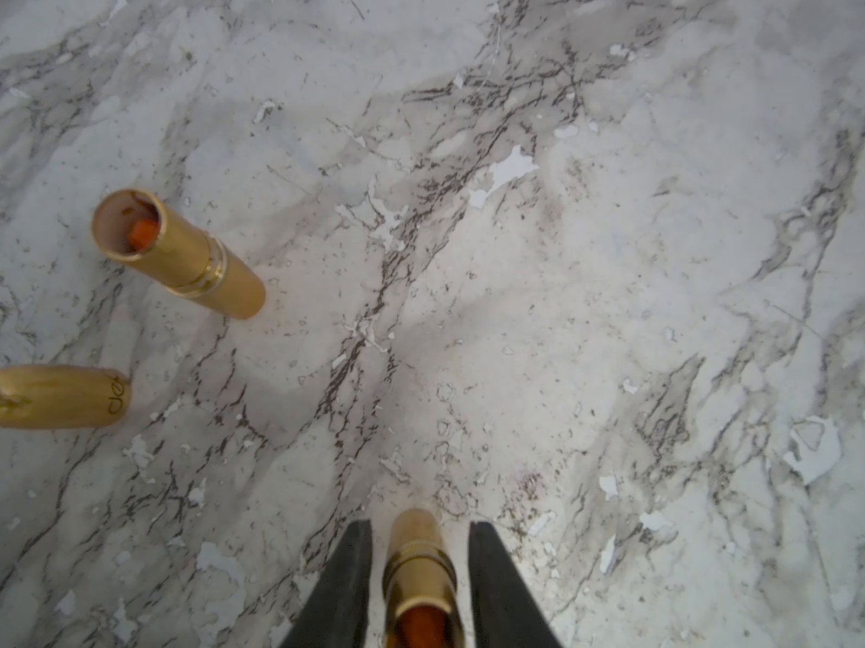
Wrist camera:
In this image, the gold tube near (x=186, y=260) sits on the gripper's left.
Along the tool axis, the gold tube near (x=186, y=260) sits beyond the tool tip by 1 inch.
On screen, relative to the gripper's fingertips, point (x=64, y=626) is lower.
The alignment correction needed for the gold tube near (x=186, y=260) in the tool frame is 5.8 cm left and 6.2 cm up.
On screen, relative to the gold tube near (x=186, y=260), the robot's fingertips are lower.
